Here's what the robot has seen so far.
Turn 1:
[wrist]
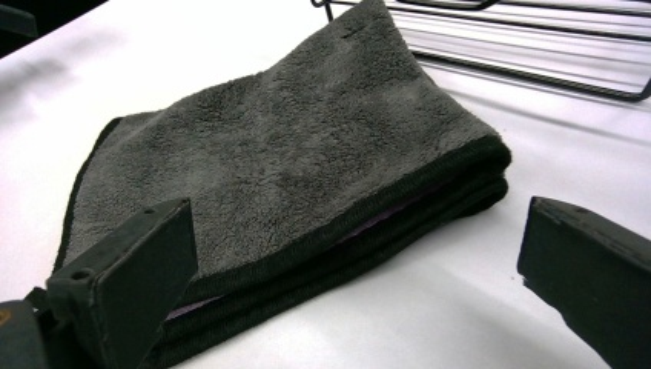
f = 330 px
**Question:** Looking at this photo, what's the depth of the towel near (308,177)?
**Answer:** 0.156 m

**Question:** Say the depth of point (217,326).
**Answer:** 0.140 m

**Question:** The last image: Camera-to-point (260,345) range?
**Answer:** 0.134 m

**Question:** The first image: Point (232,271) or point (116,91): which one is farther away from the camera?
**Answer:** point (116,91)

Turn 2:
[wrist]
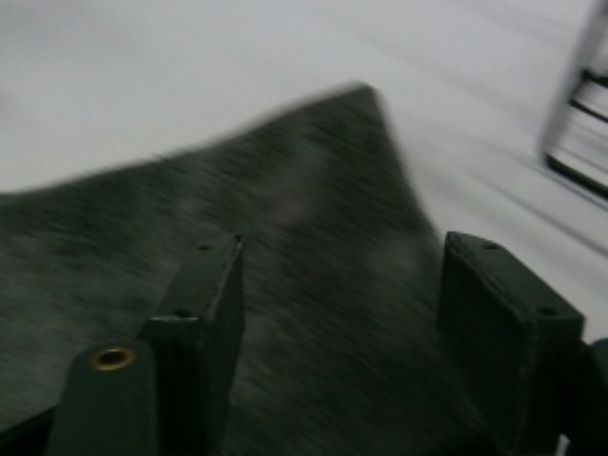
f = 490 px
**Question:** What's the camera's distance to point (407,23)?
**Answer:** 0.283 m

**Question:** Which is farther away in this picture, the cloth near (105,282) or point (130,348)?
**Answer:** the cloth near (105,282)

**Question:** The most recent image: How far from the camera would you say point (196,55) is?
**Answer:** 0.277 m

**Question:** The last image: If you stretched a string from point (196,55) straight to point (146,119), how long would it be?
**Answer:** 0.054 m

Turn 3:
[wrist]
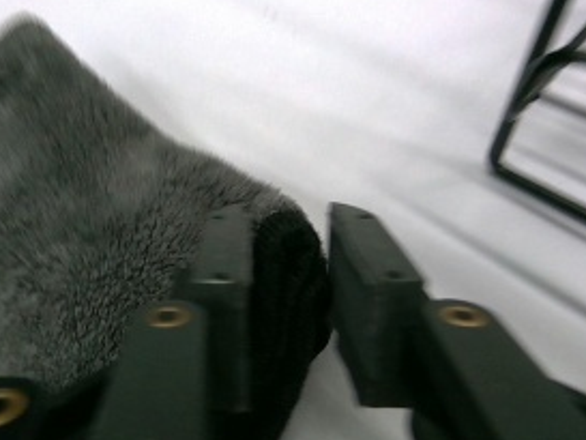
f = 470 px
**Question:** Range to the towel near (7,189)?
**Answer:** 0.115 m

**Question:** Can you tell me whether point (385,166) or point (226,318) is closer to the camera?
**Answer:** point (226,318)

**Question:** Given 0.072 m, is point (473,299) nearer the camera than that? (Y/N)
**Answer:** N

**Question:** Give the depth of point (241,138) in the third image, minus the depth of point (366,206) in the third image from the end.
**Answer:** 0.029 m

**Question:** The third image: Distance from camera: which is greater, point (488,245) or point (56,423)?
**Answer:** point (488,245)

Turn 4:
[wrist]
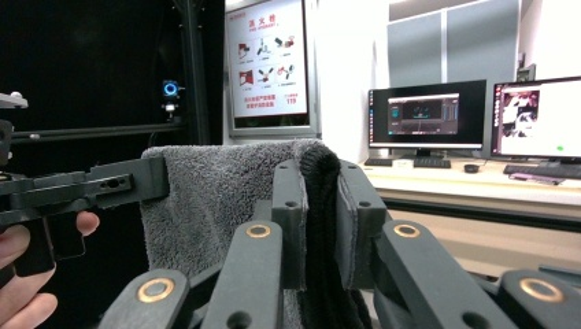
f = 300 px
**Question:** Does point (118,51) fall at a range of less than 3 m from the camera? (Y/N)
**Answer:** Y

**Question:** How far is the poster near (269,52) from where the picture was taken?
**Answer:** 1.631 m

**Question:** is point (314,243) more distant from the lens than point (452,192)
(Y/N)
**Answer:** N

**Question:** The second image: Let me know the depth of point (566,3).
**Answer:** 0.284 m

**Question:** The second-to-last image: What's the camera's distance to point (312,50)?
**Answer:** 0.186 m

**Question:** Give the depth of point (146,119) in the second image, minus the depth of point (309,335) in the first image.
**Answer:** 0.117 m

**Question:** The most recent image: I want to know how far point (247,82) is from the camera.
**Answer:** 1.747 m

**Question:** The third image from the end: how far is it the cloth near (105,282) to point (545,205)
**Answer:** 0.177 m

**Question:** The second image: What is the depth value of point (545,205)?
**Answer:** 0.201 m

